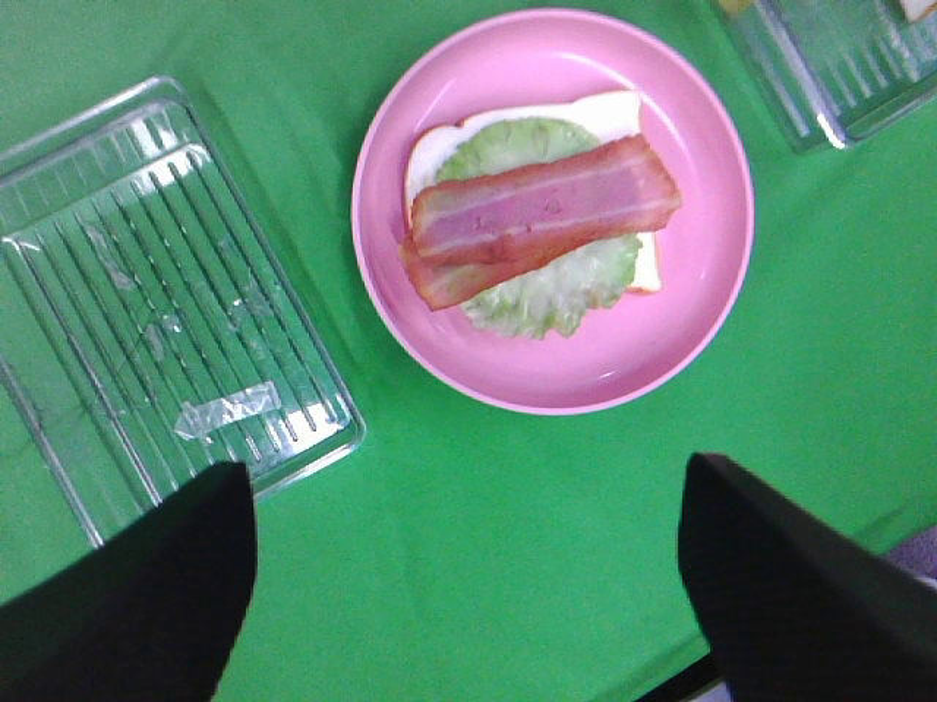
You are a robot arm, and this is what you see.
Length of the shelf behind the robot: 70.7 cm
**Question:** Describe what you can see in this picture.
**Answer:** A pink plate holding bread, lettuce and bacon sits on a green surface between clear plastic trays, with dark gripper fingers showing at the bottom corners.

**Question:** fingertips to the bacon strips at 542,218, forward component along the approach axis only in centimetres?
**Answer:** 26.3

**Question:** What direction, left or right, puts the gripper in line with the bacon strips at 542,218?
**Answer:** right

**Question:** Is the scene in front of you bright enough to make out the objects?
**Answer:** Yes, it is well lit, with some shiny reflections on the clear plastic.

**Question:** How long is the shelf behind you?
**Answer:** The shelf behind me is 70.7 cm long.

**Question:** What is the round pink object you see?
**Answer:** A plate or shallow bowl

